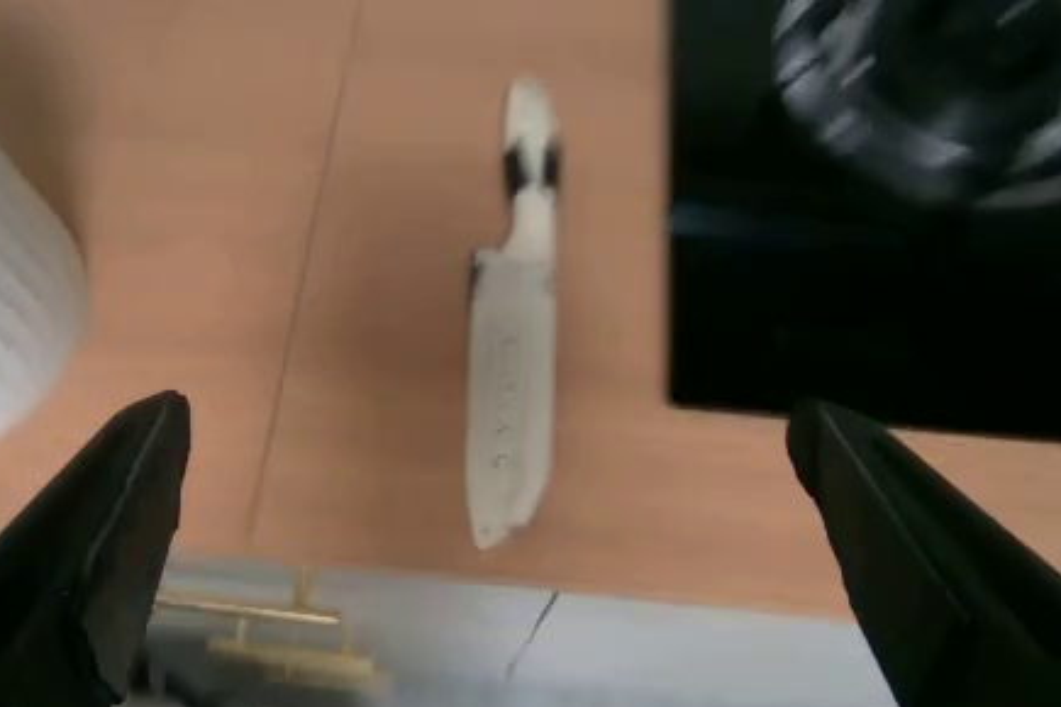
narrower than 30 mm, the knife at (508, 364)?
no
